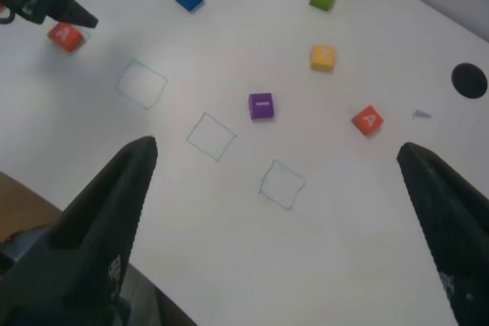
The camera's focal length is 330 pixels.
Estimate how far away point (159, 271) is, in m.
0.387
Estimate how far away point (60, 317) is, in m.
0.063
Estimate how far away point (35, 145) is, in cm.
40.2
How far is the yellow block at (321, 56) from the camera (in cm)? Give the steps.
Physical size ≈ 3.6 cm
Edge pixels: (321, 45), (321, 70)
Size in pixels = 70 - 45 = 25 px
Distance = focal length * physical size / size in pixels = 330 * 3.6 / 25 = 47.5 cm
